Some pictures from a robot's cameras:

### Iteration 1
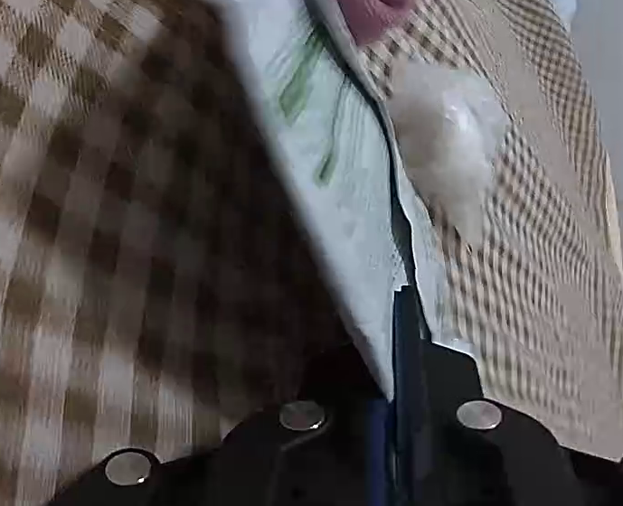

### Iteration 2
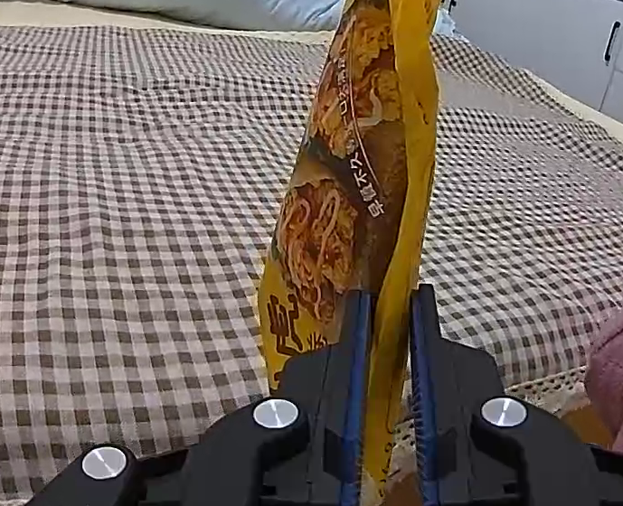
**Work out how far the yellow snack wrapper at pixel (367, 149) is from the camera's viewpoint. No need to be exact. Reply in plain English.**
The camera sees the yellow snack wrapper at pixel (367, 149) at a depth of 0.12 m.

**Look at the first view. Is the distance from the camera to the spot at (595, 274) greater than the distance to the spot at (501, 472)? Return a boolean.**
true

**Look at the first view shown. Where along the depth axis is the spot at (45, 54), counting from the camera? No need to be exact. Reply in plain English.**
From where the picture was taken, the spot at (45, 54) is about 0.09 m away.

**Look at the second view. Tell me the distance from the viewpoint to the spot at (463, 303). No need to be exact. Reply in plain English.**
By my estimate, the spot at (463, 303) is 0.31 m from the camera.

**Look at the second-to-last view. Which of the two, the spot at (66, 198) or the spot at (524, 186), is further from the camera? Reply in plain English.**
Of the spot at (66, 198) and the spot at (524, 186), the more distant from the viewpoint is the spot at (524, 186).

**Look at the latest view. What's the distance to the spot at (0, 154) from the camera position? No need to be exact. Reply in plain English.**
Measured from the camera, the spot at (0, 154) is 0.36 m away.

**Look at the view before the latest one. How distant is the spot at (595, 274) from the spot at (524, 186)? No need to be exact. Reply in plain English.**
The spot at (524, 186) and the spot at (595, 274) sit about 0.16 m from each other.

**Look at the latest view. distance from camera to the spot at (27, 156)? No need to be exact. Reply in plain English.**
The camera's distance to the spot at (27, 156) comes out to 0.37 m.

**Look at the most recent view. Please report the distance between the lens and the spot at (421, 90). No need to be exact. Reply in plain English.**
From where the picture was taken, the spot at (421, 90) is about 0.11 m away.

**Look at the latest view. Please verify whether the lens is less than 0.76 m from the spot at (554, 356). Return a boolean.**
true

